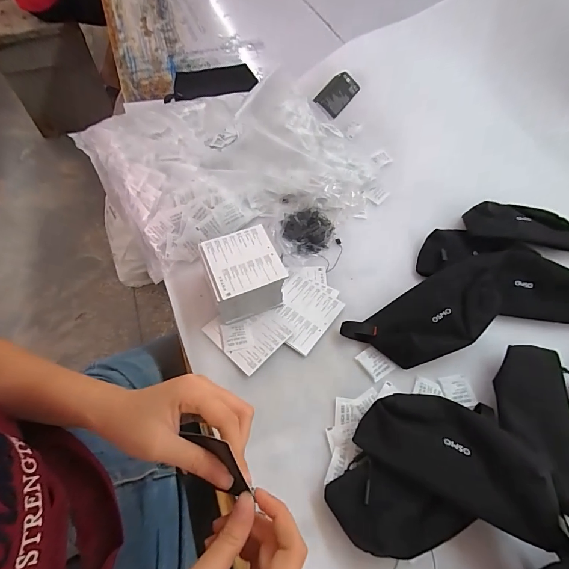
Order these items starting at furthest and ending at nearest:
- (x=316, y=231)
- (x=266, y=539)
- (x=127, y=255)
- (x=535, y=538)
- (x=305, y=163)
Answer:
(x=127, y=255) > (x=305, y=163) > (x=316, y=231) > (x=535, y=538) > (x=266, y=539)

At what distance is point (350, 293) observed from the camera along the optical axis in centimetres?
51.3

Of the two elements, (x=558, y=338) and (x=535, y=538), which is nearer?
(x=535, y=538)

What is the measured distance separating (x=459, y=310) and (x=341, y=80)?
586 millimetres

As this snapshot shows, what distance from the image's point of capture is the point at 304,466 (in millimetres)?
389

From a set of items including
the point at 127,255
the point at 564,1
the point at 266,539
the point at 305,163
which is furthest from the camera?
the point at 127,255

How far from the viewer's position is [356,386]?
17.21 inches

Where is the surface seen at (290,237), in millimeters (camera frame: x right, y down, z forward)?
(9, -75, 546)

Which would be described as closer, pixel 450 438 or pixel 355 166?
pixel 450 438

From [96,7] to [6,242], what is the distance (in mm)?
1145

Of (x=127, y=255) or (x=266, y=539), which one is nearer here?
(x=266, y=539)

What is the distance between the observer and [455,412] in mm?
378

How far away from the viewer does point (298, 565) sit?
208 millimetres

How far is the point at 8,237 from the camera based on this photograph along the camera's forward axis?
1.585 m

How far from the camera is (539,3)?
70.9 cm

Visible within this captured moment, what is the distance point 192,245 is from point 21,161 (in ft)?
6.398

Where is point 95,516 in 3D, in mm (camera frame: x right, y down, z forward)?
(-164, 201, 294)

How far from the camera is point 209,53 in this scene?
90.6cm

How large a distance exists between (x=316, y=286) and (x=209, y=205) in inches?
8.24

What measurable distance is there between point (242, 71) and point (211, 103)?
0.551 feet

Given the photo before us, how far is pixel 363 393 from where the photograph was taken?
431 millimetres

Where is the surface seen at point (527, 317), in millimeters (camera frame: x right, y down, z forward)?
(364, 49, 508)

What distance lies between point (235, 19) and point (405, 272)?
1.978 metres
